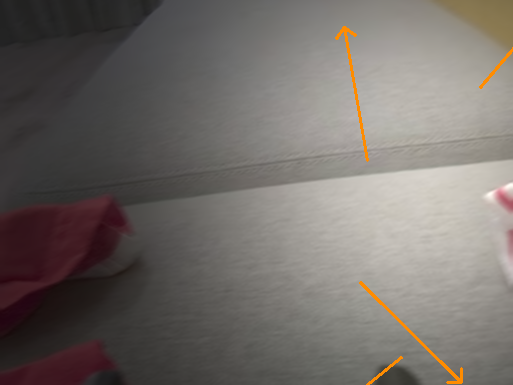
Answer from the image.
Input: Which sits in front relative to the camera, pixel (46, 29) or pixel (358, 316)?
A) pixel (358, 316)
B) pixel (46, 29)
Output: A
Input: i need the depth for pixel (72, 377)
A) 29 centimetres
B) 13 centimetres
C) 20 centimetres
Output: C
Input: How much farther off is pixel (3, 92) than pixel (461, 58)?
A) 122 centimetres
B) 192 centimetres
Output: B
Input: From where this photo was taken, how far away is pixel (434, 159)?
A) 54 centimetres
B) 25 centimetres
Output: A
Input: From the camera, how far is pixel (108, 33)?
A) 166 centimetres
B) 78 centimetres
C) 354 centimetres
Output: C
